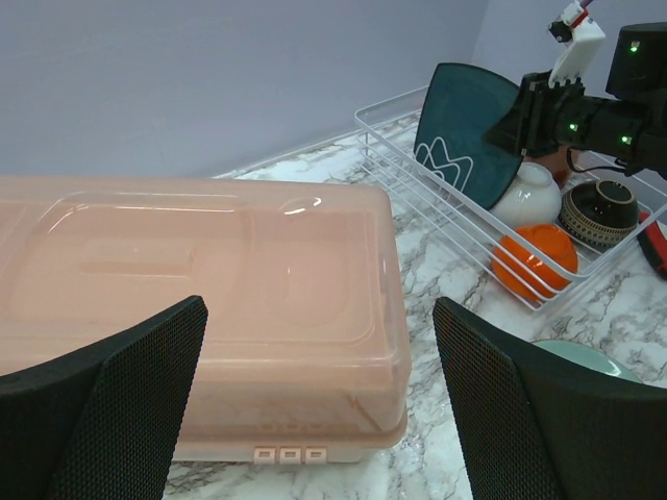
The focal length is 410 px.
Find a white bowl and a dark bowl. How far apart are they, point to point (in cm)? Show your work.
White bowl: pixel (529, 196), depth ≈ 57.9 cm
Dark bowl: pixel (599, 208), depth ≈ 57.4 cm
Difference across the image ≈ 10.0 cm
Depth difference = 57.9 − 57.4 = 0.5 cm
Total distance = √(difference across the image² + depth difference²) = √(10.0² + 0.5²) = 10.0 cm
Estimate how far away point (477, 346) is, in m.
0.103
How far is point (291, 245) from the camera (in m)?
0.324
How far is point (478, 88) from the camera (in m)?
0.562
